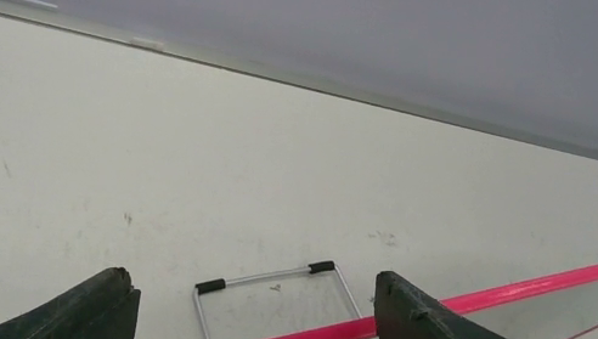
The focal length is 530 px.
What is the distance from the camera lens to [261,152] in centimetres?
60.1

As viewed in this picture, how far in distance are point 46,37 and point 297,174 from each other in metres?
0.313

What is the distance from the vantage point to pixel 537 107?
0.823m

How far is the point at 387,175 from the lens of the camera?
66.0 cm

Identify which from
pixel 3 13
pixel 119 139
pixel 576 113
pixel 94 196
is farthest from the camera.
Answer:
pixel 576 113

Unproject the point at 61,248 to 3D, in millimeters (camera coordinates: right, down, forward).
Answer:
(-207, 68, 441)

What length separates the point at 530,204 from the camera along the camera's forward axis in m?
0.745

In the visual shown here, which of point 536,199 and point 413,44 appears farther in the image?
point 536,199

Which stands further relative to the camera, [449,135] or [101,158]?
[449,135]

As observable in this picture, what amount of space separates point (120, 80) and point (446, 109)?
472 millimetres

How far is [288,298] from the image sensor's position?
19.86 inches

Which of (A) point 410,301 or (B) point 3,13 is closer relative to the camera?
(A) point 410,301

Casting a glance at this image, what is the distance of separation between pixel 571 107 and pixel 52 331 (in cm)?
87.7

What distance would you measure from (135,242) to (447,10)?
1.504ft

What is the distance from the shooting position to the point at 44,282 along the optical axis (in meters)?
0.418

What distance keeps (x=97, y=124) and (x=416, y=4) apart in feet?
1.285

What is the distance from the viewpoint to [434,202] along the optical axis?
0.667m

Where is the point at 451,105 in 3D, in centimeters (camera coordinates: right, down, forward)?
(22.4, -9.3, 80.2)

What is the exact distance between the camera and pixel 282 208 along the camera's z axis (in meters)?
0.566

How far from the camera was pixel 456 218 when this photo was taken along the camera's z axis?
668 mm

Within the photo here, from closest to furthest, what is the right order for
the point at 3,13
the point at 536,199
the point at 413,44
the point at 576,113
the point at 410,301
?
the point at 410,301
the point at 3,13
the point at 413,44
the point at 536,199
the point at 576,113

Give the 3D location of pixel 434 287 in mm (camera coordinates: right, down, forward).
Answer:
(151, 133, 587)

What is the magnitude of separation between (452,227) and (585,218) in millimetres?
258
